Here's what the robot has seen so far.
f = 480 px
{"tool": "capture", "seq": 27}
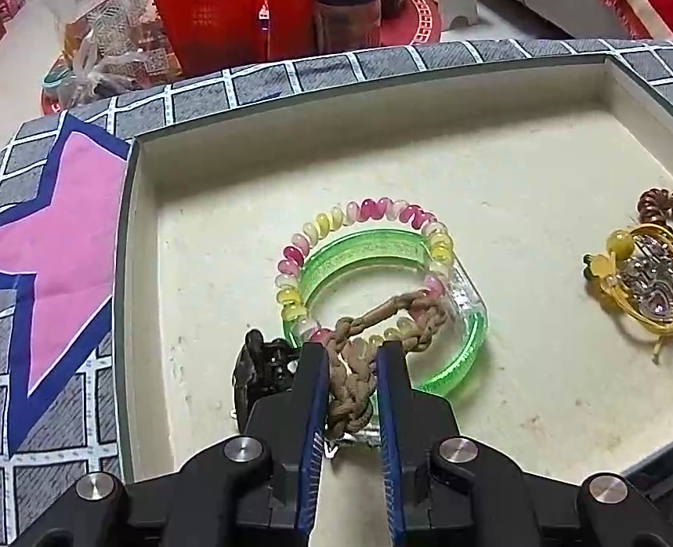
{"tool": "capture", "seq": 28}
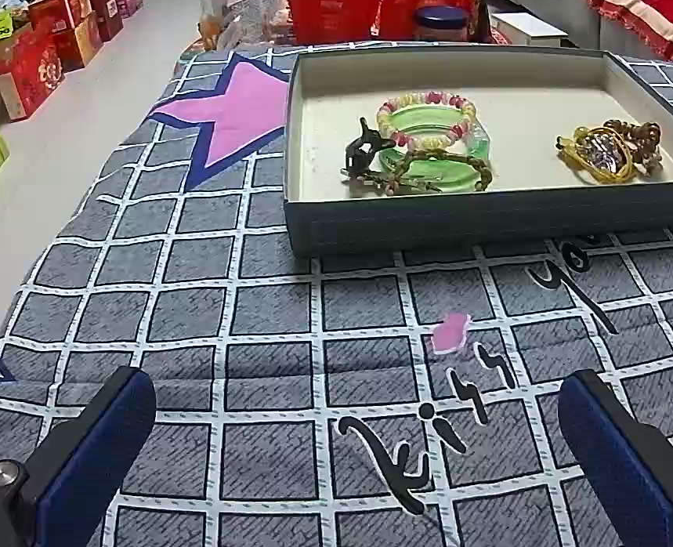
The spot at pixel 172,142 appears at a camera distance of 35.2 cm.
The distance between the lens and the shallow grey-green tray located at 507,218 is 23.9 cm.
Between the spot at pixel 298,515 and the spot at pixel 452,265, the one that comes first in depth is the spot at pixel 298,515.
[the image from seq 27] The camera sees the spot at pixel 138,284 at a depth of 18.9 cm.
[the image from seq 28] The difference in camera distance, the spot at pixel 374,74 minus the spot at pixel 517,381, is 19.0 cm.
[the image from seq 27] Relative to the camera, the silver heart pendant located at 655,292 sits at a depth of 17.4 cm.
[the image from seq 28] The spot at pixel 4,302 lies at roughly 102.0 cm from the camera.
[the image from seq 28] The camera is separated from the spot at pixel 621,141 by 28.5 cm.
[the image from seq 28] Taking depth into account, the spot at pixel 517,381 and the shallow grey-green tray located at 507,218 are 8.8 cm apart.
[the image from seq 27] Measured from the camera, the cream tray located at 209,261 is 21.5 cm away.
